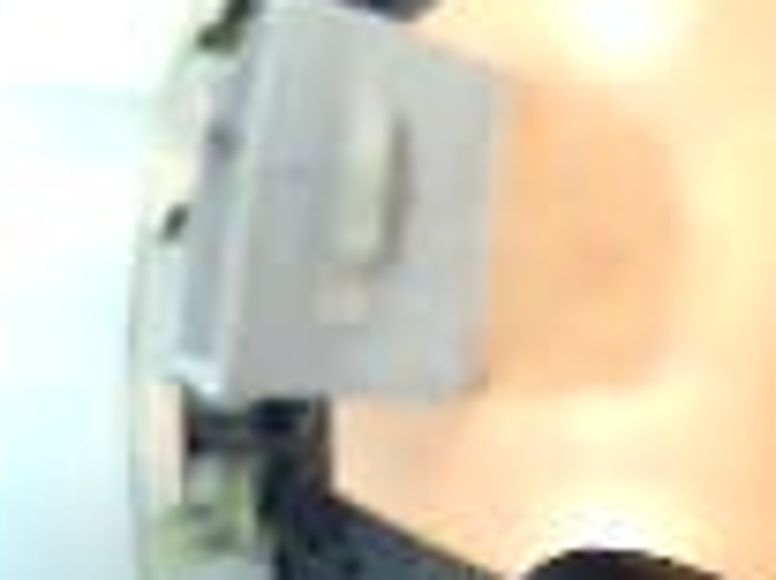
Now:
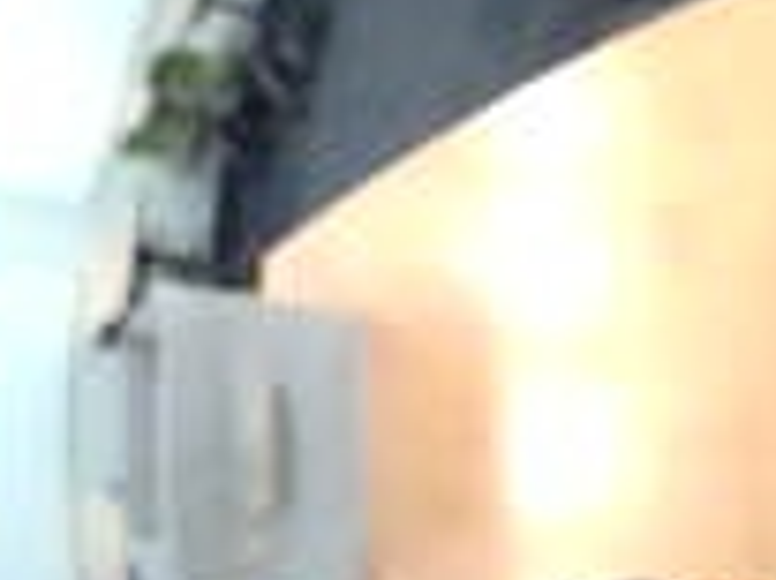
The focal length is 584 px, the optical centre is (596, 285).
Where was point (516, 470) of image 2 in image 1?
[721, 186]
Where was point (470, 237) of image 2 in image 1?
out of view
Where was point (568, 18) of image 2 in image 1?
out of view
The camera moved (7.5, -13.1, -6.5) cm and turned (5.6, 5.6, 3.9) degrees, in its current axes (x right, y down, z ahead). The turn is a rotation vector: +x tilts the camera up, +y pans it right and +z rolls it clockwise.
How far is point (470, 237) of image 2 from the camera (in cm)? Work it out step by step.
In image 1: out of view, so can't triangulate
Depth ≈ 37.6 cm
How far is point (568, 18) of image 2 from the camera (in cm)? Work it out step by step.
In image 1: out of view, so can't triangulate
Depth ≈ 139.0 cm
